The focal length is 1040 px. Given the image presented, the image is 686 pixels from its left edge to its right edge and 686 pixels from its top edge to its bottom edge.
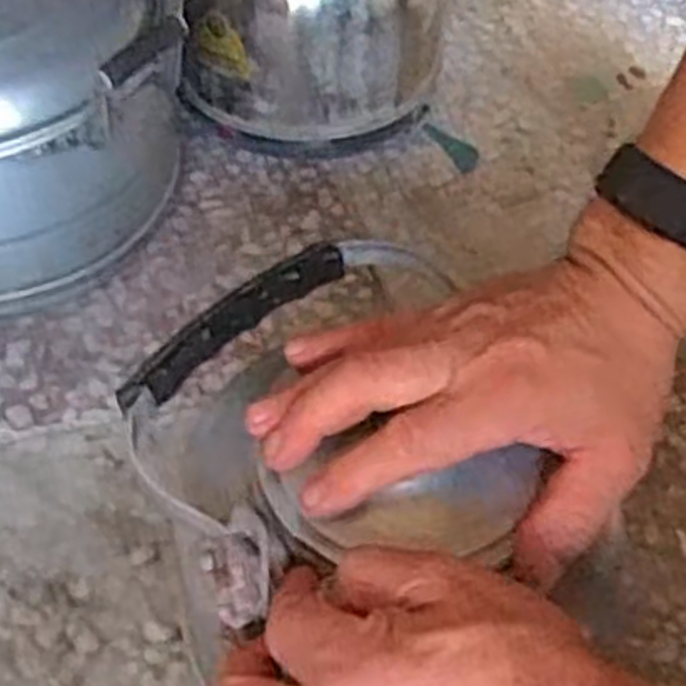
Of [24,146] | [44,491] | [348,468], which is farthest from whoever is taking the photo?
[44,491]

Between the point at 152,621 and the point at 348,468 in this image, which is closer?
the point at 348,468

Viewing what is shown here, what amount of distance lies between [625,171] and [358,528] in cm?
19.0

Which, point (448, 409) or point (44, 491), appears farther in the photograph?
point (44, 491)

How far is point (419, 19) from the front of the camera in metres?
0.77

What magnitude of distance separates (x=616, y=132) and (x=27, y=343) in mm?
495

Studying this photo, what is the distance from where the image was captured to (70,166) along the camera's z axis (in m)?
0.61

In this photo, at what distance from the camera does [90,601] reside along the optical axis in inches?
23.77

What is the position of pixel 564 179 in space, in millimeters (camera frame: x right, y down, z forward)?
(176, -130, 822)

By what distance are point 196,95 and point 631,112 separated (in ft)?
1.20

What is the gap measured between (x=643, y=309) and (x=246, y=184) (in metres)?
0.44

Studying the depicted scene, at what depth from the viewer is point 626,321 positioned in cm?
43.7

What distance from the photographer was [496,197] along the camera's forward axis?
81.3cm

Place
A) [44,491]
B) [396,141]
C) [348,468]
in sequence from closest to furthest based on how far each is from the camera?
[348,468] < [44,491] < [396,141]

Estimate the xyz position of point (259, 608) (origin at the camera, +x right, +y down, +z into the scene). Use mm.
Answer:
(-33, 104, 420)

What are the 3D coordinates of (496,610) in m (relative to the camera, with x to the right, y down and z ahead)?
(0.052, 0.090, 0.364)

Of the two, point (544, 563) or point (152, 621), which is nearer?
point (544, 563)

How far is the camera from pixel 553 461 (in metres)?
0.46

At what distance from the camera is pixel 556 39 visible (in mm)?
943

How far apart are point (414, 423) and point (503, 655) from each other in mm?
108

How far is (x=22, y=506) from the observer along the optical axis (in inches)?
25.17

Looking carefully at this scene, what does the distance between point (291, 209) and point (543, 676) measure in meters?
0.51

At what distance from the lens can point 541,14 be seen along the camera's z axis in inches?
37.98
